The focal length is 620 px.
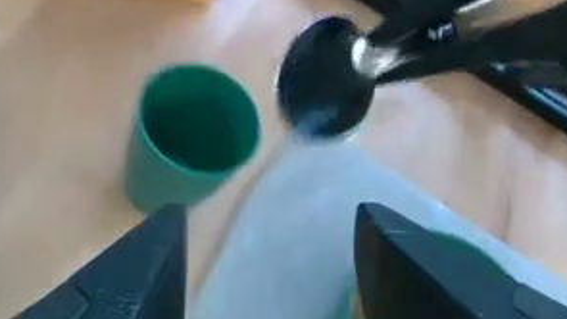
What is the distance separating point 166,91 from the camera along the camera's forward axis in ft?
1.29

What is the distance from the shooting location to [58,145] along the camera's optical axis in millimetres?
434

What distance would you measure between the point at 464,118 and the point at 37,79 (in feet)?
1.30

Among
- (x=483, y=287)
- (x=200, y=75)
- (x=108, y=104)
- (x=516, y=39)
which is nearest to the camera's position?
(x=483, y=287)

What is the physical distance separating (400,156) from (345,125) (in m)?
0.34

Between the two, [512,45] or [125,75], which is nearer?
[512,45]

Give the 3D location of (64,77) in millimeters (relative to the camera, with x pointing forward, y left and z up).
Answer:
(460, 169, 63)

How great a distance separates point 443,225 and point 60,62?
343 mm

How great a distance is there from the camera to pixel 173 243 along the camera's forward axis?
88mm

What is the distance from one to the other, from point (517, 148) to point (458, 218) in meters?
0.12

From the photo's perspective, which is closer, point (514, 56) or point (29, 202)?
point (514, 56)

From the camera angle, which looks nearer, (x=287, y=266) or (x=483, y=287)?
(x=483, y=287)

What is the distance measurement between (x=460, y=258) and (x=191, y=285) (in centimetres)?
36.5

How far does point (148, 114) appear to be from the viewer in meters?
0.41

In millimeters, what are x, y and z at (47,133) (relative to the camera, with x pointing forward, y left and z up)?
(435, 172, 19)

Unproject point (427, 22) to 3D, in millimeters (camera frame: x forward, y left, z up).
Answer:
(231, -52, 50)

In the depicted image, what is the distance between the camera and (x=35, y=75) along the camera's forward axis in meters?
0.45

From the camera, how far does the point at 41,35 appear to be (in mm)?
467

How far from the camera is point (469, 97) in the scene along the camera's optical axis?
0.64 metres

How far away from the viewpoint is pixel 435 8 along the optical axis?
22.9cm

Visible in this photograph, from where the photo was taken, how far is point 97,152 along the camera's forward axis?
1.459 feet

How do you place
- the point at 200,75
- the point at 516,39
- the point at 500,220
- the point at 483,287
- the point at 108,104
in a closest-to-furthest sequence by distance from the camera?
the point at 483,287 → the point at 516,39 → the point at 200,75 → the point at 108,104 → the point at 500,220

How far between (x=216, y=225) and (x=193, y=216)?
1.8 centimetres
